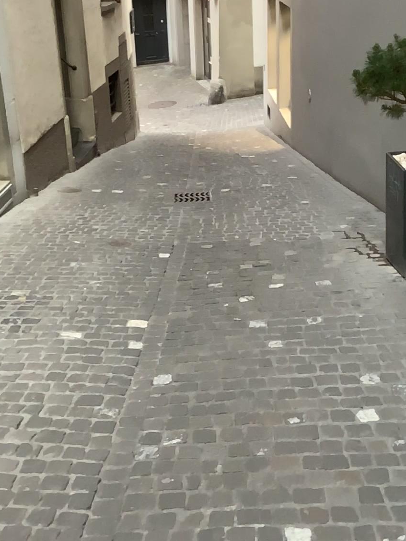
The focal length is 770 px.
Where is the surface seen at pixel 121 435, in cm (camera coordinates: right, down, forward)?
(-32, 65, 308)

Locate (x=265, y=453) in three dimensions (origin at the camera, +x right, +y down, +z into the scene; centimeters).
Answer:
(23, 68, 289)

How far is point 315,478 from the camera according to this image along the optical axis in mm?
2698

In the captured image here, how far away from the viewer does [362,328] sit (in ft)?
13.1

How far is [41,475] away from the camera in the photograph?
2.81 metres

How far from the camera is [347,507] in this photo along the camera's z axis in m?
2.52

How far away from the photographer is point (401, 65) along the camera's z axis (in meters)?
4.55

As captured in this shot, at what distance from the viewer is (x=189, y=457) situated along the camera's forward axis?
9.52 ft

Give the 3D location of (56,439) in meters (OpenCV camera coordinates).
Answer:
(-0.57, 0.66, 3.05)

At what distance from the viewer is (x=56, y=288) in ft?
15.7

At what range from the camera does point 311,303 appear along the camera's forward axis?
14.5 ft

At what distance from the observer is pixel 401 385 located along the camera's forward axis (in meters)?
3.34
